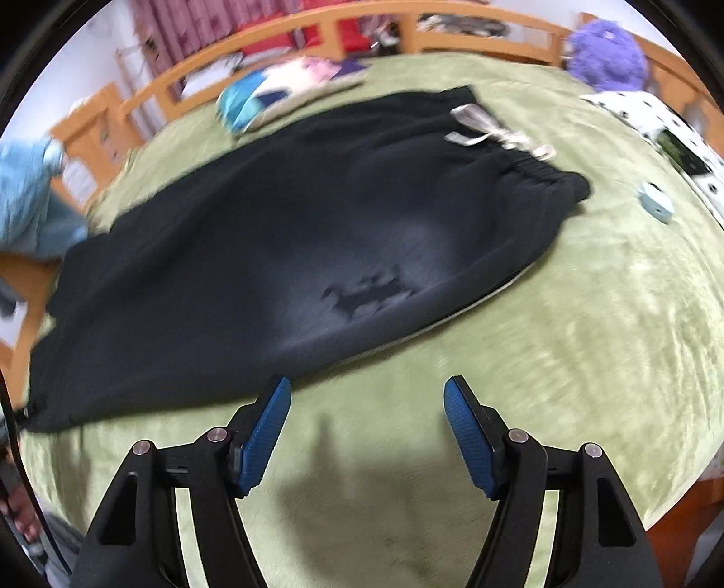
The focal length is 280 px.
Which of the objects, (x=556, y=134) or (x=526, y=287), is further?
(x=556, y=134)

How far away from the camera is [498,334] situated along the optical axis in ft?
0.58

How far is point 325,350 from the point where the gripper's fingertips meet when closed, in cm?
5.5

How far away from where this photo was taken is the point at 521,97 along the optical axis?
422 mm

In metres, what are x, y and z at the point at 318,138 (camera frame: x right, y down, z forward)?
(-0.067, -0.231, 0.324)

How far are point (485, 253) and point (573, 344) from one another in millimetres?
95

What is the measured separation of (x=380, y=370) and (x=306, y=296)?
79mm

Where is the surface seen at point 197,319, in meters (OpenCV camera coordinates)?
(-0.147, 0.010, 0.211)

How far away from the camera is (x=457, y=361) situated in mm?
173

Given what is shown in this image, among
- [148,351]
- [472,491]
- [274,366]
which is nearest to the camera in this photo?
[472,491]

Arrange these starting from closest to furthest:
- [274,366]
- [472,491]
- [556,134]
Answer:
[472,491], [274,366], [556,134]

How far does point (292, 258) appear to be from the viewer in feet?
0.73

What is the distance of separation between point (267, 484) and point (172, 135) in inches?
40.98

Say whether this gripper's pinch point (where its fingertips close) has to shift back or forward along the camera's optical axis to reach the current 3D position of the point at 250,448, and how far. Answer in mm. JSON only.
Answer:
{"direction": "back", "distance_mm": 63}

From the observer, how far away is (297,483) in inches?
5.69

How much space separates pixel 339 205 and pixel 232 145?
1.261 feet

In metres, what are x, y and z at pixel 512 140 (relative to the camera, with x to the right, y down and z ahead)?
(0.182, -0.210, 0.269)

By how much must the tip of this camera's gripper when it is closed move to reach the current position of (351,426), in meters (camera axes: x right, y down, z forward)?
(-0.011, 0.036, 0.032)

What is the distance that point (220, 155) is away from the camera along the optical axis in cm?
38.3

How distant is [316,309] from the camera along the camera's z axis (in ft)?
0.66

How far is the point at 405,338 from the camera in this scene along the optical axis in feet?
0.58

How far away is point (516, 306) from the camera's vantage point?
18.5 cm

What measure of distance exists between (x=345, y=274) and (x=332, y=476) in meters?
0.14

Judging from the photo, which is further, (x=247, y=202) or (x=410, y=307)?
(x=247, y=202)

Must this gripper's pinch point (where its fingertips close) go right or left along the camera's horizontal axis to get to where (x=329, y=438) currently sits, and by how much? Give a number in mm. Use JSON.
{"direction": "left", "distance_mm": 25}

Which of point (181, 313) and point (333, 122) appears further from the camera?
point (333, 122)

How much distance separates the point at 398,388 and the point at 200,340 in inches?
6.34
